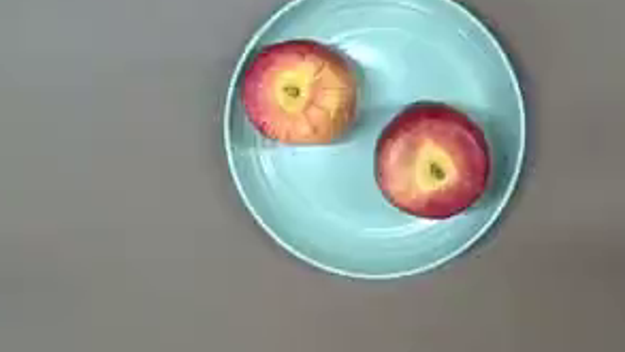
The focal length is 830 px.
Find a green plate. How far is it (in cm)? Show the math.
Position in the image: (417, 45)
Opposite edges: (225, 129), (523, 129)
Apparent span = 523 - 225 = 298 px
Real span ≈ 20.1 cm
Distance from the camera = focal length * real span / apparent span = 830 * 20.1 / 298 = 56.0 cm
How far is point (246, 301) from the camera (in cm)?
59.7
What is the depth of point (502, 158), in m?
0.559
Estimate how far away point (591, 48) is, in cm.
56.4
